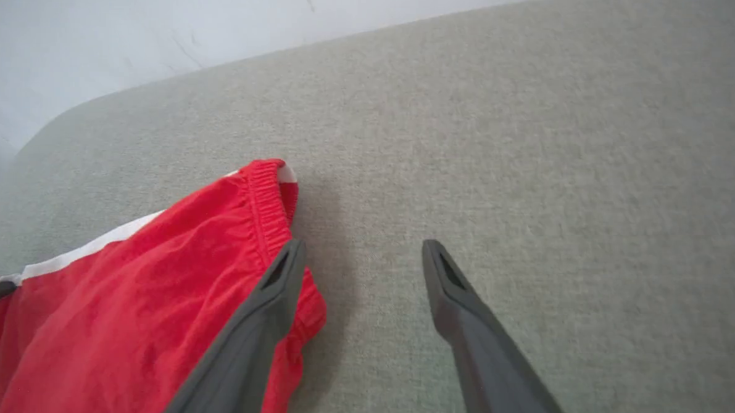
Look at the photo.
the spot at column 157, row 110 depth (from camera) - 35.3 cm
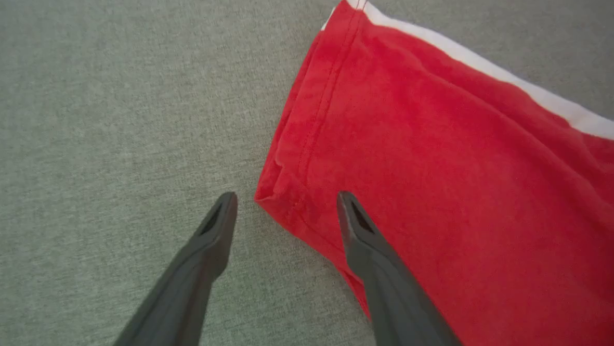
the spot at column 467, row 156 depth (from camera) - 15.3 cm
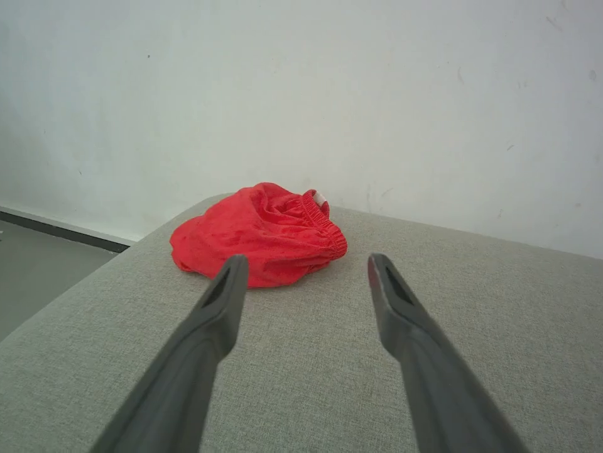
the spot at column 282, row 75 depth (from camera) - 61.3 cm
